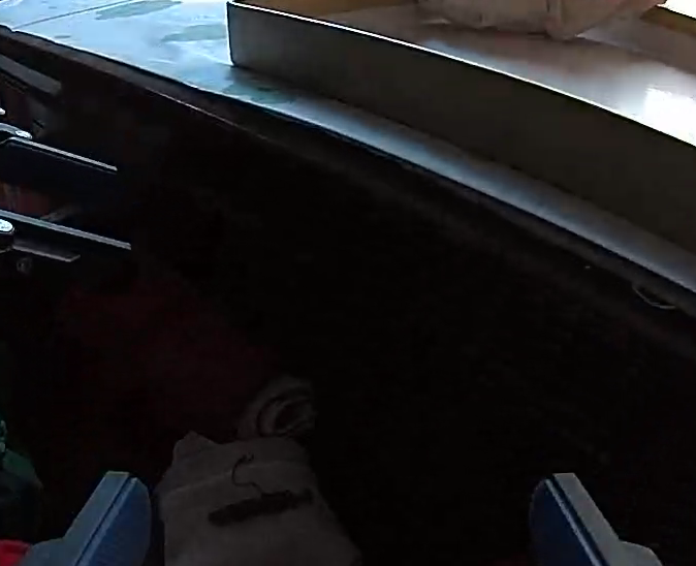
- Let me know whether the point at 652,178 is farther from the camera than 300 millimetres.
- No
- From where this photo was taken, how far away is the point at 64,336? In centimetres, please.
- It's about 27.9 centimetres away.
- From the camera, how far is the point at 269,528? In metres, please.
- About 0.217 metres.
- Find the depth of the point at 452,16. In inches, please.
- Roughly 13.3 inches.
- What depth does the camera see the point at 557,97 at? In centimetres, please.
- 16.7 centimetres or so.
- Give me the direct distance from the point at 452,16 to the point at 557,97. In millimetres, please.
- About 197 millimetres apart.
